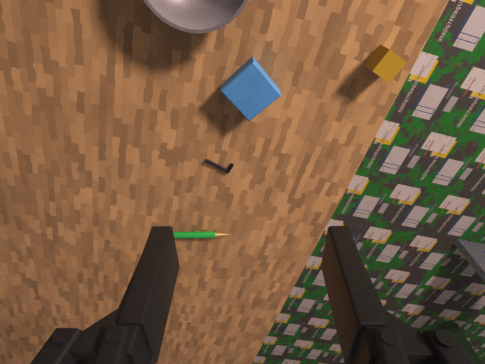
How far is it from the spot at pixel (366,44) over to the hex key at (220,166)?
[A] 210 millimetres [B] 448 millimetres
[A] 210 millimetres
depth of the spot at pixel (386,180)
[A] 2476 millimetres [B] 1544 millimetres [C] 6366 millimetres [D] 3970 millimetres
[B] 1544 millimetres
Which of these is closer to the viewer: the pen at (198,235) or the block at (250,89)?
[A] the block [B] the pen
[A] the block
